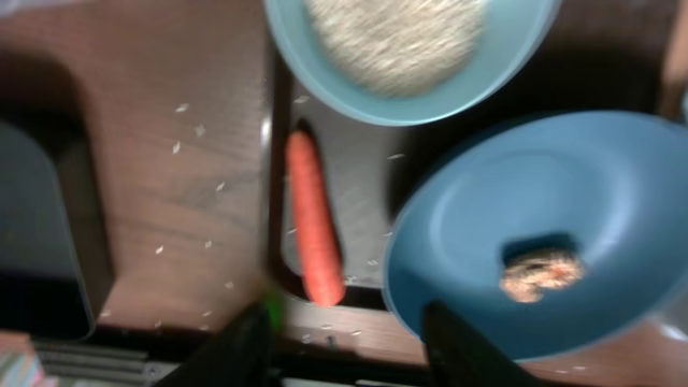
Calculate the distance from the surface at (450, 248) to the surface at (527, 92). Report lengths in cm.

12.2

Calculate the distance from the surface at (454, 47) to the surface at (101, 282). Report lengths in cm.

29.6

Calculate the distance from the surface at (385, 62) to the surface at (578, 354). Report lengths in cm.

34.7

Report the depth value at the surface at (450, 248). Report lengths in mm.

268

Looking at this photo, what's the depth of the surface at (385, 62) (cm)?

18.5

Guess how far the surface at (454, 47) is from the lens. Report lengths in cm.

17.9

